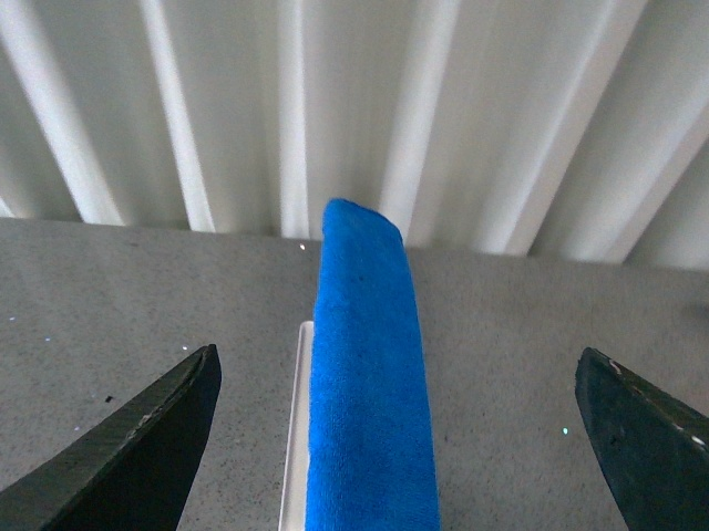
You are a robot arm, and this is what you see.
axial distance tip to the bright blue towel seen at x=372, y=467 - 103 millimeters
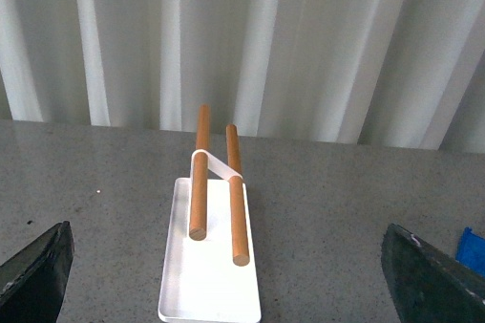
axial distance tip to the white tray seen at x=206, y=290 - 211 millimeters
